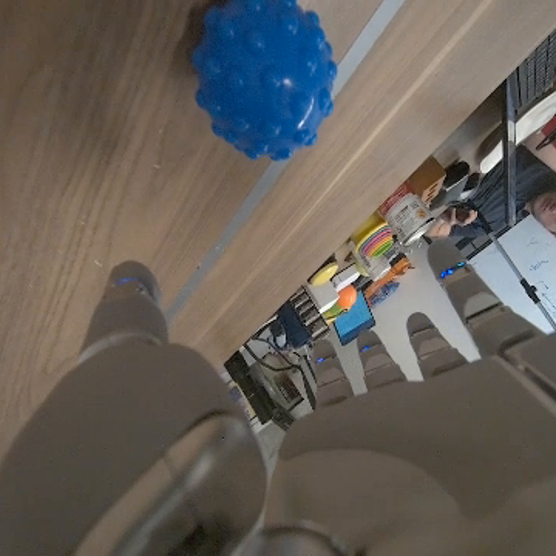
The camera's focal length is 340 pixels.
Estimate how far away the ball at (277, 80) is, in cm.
13.8
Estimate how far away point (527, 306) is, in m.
1.692
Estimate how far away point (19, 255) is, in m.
0.190
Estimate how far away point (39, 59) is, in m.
0.125
